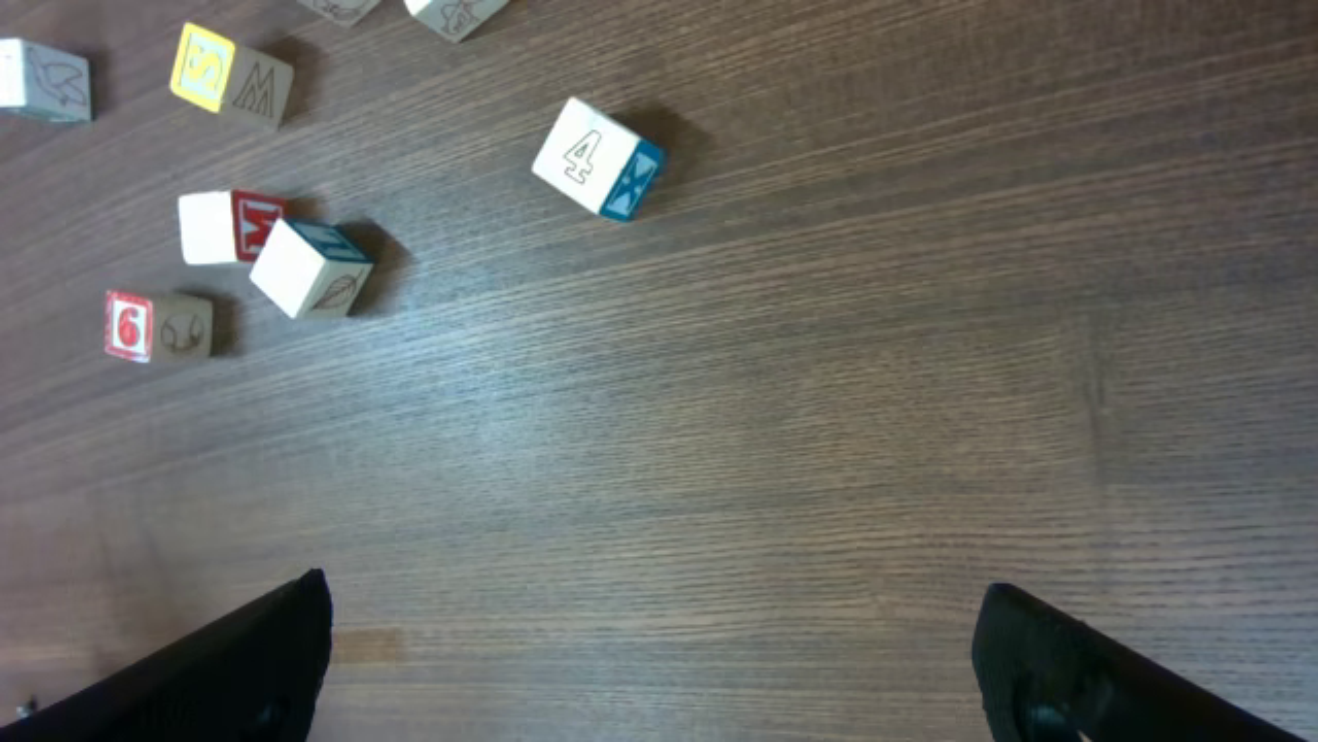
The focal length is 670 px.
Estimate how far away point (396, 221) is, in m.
0.289
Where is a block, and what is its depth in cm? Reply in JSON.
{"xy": [598, 161], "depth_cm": 22.8}
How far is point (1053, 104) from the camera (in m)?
0.213
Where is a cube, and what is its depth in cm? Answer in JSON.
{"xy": [231, 79], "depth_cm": 27.5}
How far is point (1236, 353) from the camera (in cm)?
20.4
